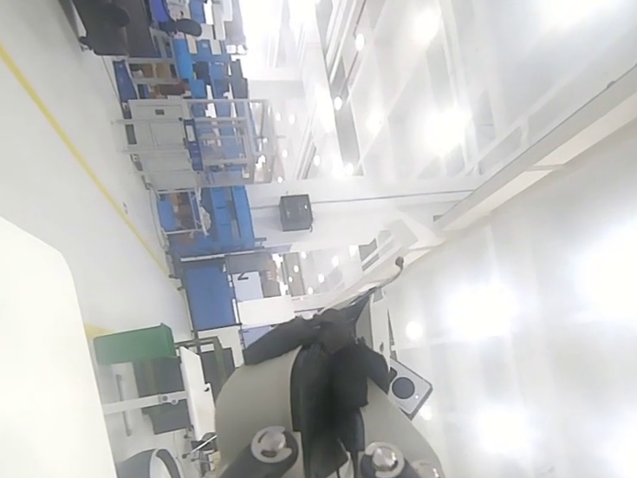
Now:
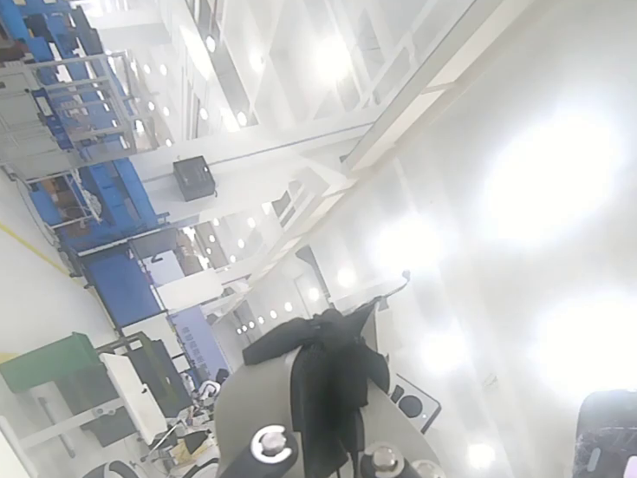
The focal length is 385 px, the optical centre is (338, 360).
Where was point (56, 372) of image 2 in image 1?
[137, 355]
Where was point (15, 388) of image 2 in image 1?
[101, 360]
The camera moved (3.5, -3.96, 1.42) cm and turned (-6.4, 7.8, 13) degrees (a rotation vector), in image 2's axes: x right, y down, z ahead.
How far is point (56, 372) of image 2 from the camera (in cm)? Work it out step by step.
In image 1: (137, 355)
Lens distortion: small
Corrected for the turn = (137, 355) rotated by (6.4, -7.8, -13) degrees = (64, 366)
Parallax in x = 64 - 56 = 8 px, too small to triangulate
Depth by eye: about 236.4 cm
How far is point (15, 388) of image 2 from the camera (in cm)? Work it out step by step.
In image 1: (101, 360)
Lens distortion: small
Corrected for the turn = (101, 360) rotated by (6.4, -7.8, -13) degrees = (24, 380)
Parallax in x = 24 - 15 = 9 px, too small to triangulate
Depth by eye: about 230.7 cm
